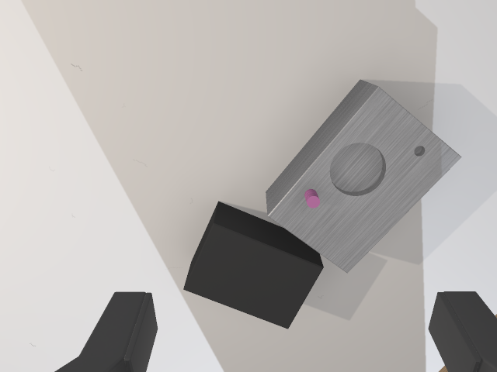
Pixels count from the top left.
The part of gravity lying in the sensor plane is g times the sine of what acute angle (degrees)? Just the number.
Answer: 20
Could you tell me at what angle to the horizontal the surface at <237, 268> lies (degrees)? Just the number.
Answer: 0
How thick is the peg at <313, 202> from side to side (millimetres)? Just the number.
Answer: 8
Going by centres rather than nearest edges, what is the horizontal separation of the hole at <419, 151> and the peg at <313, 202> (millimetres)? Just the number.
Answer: 67
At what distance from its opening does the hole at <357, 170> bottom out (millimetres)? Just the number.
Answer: 7
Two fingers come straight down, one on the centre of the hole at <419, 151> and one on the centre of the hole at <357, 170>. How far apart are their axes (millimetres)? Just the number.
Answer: 36
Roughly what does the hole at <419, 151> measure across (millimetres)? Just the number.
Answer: 6
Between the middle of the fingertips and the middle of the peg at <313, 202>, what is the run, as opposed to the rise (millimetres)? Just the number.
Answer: 25
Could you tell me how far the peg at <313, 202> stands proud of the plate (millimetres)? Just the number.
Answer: 12
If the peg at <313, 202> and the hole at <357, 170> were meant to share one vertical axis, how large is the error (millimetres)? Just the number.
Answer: 31
